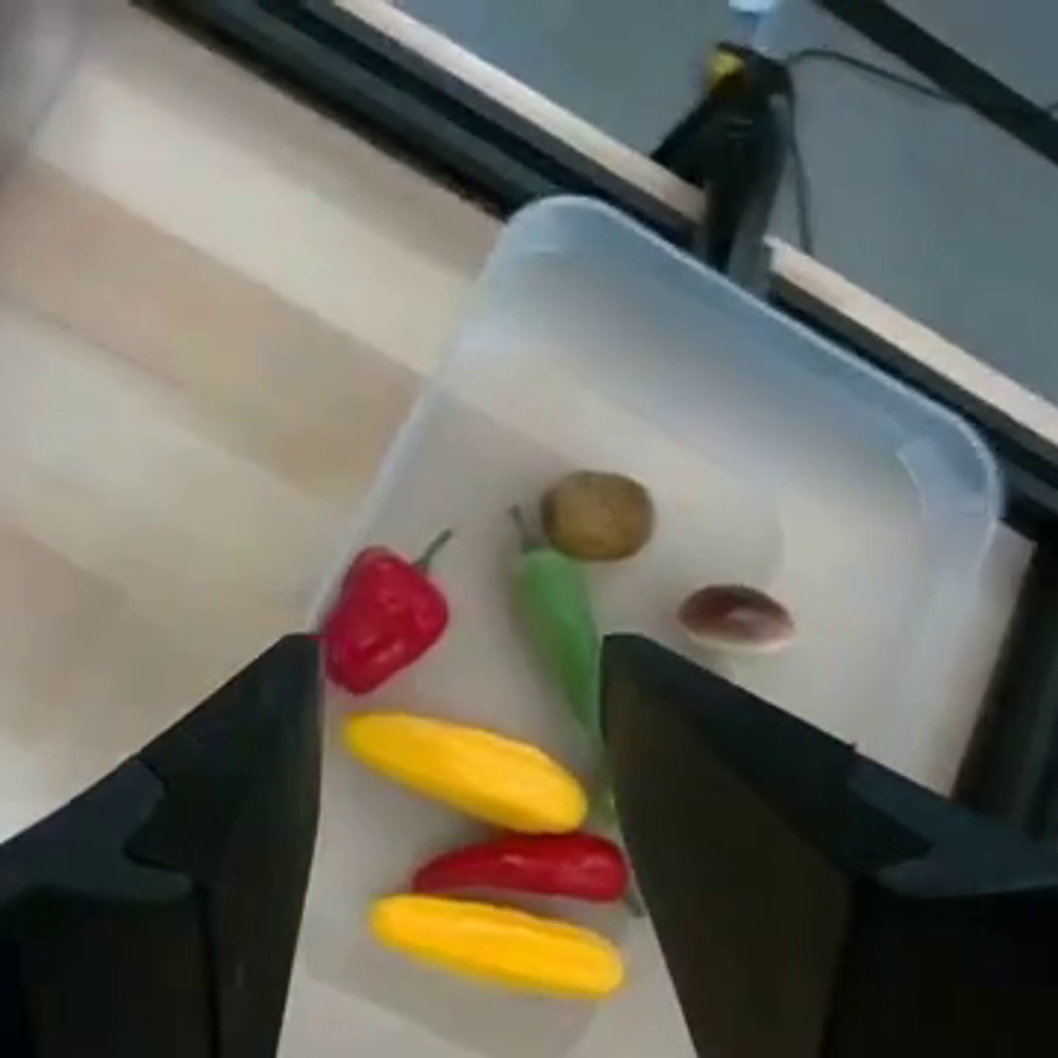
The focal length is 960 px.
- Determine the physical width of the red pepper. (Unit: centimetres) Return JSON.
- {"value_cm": 2.6}
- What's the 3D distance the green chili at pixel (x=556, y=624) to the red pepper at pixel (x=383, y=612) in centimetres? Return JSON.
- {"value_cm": 4.7}
